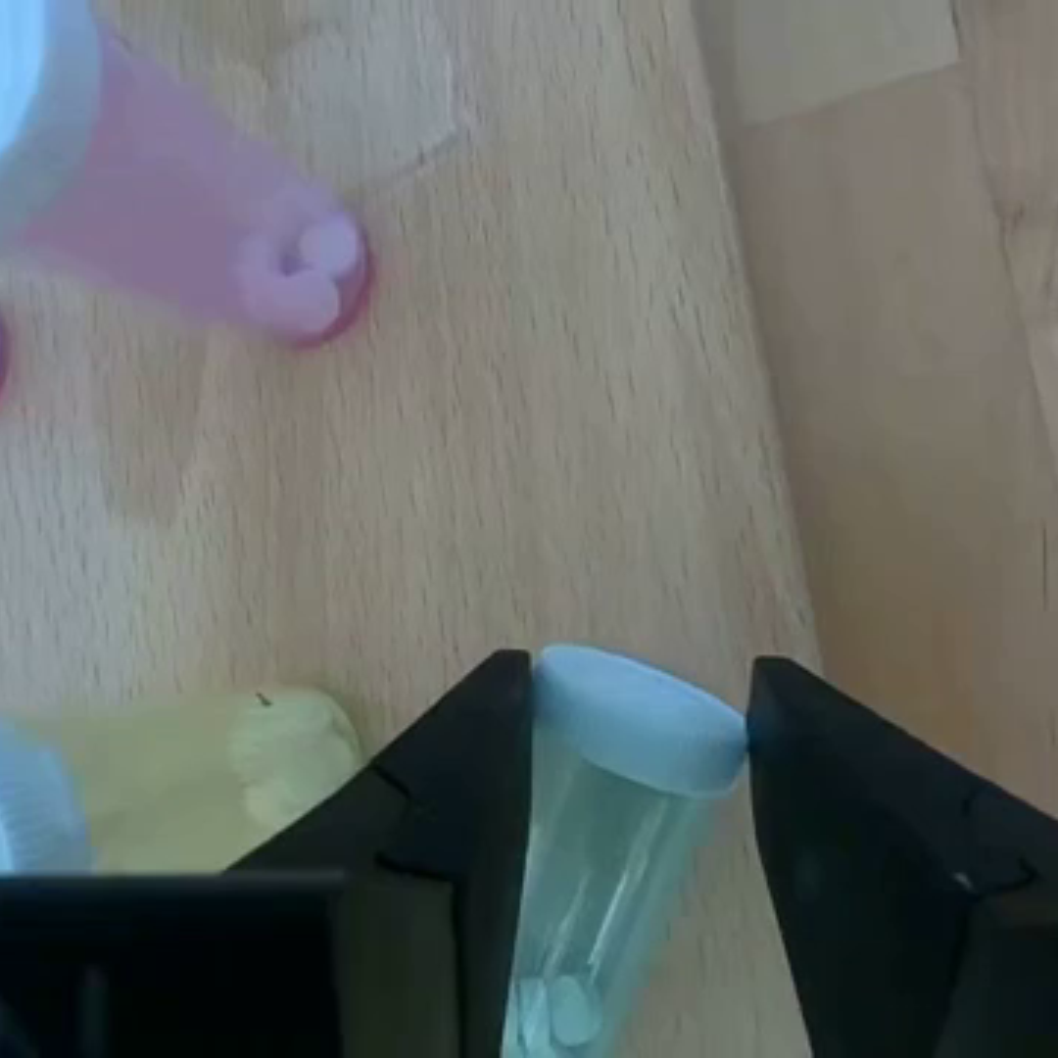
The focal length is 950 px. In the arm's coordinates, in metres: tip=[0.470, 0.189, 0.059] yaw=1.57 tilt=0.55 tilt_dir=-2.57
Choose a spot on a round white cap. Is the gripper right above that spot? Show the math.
Round white cap: at (650, 730)
Going straight down, the gripper lands at: (656, 702)
Gap right in the image: about -0.001 m
Gap up in the image: about -0.004 m
Image right, in the arm's axes = (cos(yaw), sin(yaw)) = (cos(1.57), sin(1.57)) = (0.001, 1.000)
Image up, in the arm's axes = (-sin(yaw), cos(yaw)) = (-1.000, 0.001)
Move = gap right * image right + gap up * image up = -0.001 * (0.001, 1.000) + (-0.004) * (-1.000, 0.001) = (0.004, -0.001) m
Target = tip + move = (0.470, 0.189) + (0.004, -0.001) = (0.474, 0.188) m
Distance to move = sqrt(0.004^2 + (-0.001)^2) = 0.004 m
Lined up (within 0.02 m)? 0.004 < 0.02, so yes
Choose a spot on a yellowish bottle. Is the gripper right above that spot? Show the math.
Yellowish bottle: at (139, 792)
Going straight down, the gripper lands at: (656, 702)
Gap right in the image: about -0.044 m
Gap up in the image: about -0.008 m
Image right, in the arm's axes = (cos(yaw), sin(yaw)) = (cos(1.57), sin(1.57)) = (0.001, 1.000)
Image up, in the arm's axes = (-sin(yaw), cos(yaw)) = (-1.000, 0.001)
Move = gap right * image right + gap up * image up = -0.044 * (0.001, 1.000) + (-0.008) * (-1.000, 0.001) = (0.008, -0.044) m
Target = tip + move = (0.470, 0.189) + (0.008, -0.044) = (0.478, 0.145) m
Distance to move = sqrt(0.008^2 + (-0.044)^2) = 0.045 m
Lined up (within 0.02 m)? 0.045 >= 0.02, so no
